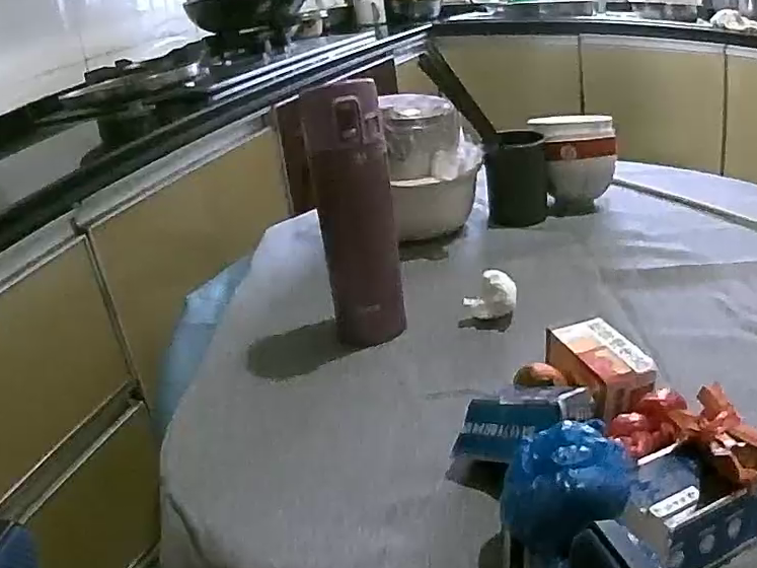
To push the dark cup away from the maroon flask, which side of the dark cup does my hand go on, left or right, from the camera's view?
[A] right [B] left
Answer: B
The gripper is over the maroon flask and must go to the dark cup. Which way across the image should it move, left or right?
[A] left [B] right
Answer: B
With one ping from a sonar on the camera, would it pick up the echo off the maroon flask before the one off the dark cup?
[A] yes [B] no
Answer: A
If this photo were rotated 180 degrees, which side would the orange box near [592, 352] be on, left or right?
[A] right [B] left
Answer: B
